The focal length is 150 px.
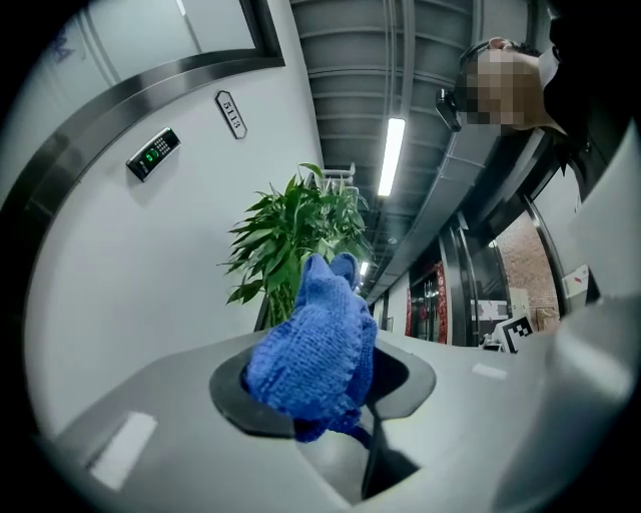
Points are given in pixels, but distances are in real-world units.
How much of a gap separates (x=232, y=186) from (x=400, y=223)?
11.088 ft

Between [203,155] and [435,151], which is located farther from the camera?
[435,151]

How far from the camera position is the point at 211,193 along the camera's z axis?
1.847ft

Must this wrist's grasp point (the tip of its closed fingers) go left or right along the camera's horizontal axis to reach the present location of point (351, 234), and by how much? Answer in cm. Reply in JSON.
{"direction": "right", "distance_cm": 12.9}

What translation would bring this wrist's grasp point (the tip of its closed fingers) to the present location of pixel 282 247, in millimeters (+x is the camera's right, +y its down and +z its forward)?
(-130, -75, 390)

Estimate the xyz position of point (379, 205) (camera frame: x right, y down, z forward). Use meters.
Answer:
(1.197, -0.970, 2.824)

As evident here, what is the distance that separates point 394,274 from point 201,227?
5.23 metres

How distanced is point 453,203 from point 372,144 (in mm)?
1608

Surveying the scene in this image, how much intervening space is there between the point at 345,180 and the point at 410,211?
1.66 meters

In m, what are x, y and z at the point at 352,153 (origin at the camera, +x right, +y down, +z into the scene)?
(0.511, -1.567, 2.068)

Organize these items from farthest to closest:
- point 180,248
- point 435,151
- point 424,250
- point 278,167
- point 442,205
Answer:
point 424,250, point 442,205, point 435,151, point 278,167, point 180,248

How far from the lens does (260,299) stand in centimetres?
104.9

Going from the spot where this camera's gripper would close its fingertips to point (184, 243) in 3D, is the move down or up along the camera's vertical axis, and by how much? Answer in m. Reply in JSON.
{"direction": "up", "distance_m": 0.093}

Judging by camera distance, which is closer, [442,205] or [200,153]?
[200,153]

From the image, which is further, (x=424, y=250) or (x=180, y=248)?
(x=424, y=250)

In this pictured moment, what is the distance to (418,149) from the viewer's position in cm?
169.5

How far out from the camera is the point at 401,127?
4.347 ft

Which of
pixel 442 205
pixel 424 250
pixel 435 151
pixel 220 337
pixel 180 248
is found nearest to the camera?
pixel 180 248

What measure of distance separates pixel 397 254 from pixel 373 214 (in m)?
1.36

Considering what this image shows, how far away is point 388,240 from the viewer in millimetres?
3554

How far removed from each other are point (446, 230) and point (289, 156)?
10.271 feet

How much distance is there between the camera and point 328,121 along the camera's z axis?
5.586 ft

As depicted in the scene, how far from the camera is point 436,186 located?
5.850 ft

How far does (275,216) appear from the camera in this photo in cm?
61.4

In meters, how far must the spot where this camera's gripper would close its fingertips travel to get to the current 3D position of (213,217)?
0.72

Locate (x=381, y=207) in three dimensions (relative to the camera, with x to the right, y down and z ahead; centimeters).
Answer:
(125.0, -93.9, 285.0)

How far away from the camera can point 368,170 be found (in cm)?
226.9
